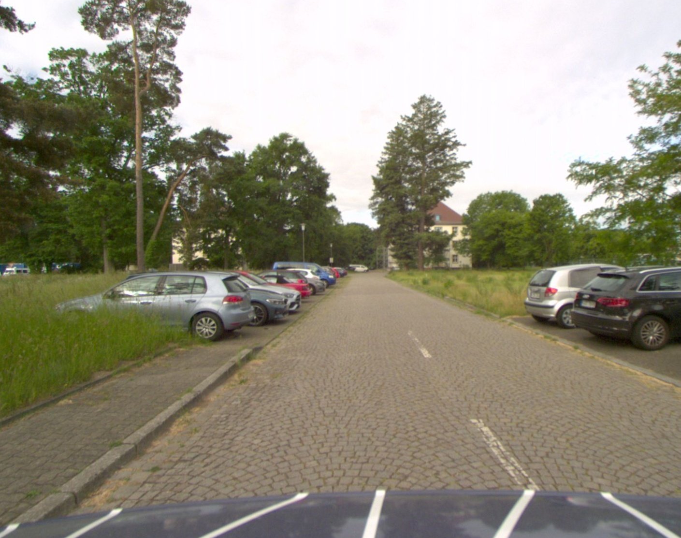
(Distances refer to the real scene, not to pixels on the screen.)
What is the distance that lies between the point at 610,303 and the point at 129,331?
8.10 metres

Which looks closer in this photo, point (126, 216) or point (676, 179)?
point (676, 179)

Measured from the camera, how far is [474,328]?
10.8 m

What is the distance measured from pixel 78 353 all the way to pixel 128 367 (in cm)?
67

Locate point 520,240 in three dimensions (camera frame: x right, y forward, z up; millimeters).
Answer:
(29981, 70113, 4704)

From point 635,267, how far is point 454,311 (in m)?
5.79

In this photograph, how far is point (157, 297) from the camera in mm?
8787

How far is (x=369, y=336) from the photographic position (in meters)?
10.3

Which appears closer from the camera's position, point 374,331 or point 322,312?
point 374,331

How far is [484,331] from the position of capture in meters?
10.3

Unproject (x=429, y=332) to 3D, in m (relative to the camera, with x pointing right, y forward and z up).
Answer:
(2.17, 10.32, -1.52)

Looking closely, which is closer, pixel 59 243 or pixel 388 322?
pixel 388 322

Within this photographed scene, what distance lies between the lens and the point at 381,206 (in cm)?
7283

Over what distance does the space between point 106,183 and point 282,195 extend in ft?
107

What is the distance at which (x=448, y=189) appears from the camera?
67480 millimetres

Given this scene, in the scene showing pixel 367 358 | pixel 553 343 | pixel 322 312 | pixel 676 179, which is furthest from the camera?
pixel 322 312

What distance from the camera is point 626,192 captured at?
12940mm

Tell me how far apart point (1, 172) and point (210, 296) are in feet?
15.7

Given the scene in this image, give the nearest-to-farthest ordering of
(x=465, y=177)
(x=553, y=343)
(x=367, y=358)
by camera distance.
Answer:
(x=367, y=358) → (x=553, y=343) → (x=465, y=177)

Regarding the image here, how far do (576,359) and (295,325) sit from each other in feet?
25.3

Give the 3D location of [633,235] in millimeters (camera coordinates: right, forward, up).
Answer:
(9663, 13588, 1100)

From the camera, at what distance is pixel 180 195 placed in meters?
57.8

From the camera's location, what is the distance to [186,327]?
30.3ft
